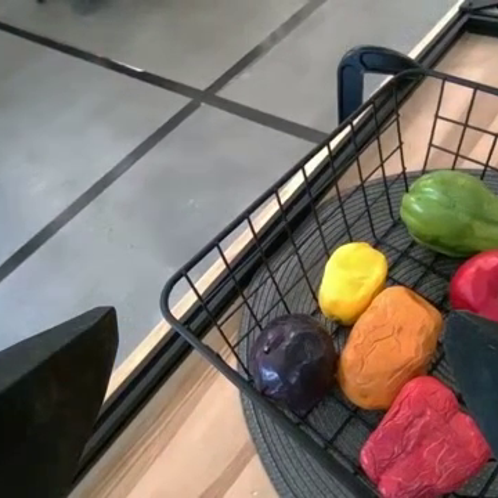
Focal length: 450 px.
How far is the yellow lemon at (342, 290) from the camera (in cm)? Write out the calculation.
True size ≈ 6.6 cm
Edges: (325, 316), (373, 248)
Size in pixels = √((373 − 325)² + (316 − 248)²) = 83 px
Depth = focal length × true size ÷ size in pixels = 450 × 6.6 ÷ 83 = 35.8 cm
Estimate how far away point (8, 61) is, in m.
2.706
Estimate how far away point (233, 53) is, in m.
2.274
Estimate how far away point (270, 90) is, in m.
2.025
